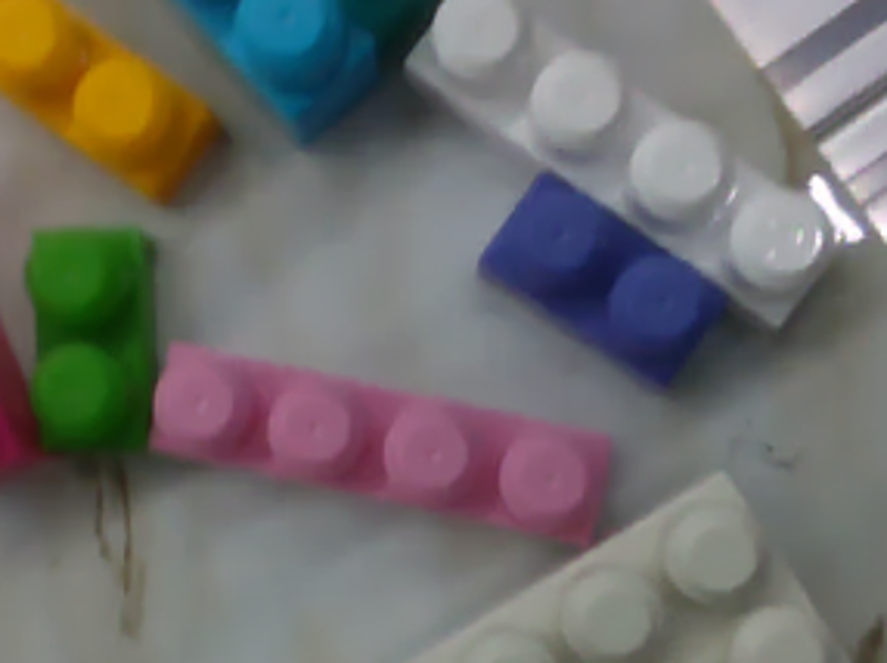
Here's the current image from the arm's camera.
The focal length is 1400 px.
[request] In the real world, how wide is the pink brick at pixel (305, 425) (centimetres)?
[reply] 3 cm.
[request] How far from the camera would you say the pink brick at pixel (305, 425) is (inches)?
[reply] 15 in.
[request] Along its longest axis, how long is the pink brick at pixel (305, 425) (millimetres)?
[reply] 121 mm.
